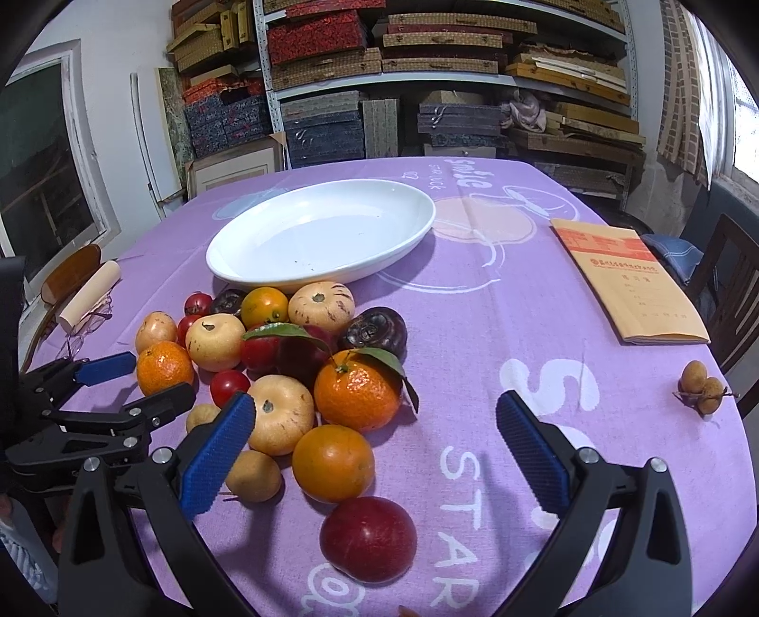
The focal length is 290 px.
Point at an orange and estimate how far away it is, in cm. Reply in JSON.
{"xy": [356, 393], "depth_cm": 13.3}
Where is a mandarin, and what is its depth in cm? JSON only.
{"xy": [164, 365], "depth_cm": 15.6}
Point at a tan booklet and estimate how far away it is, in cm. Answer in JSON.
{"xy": [594, 247], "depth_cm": 26.7}
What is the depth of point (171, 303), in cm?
27.5
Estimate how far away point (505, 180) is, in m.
0.483
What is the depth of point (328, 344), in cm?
16.8
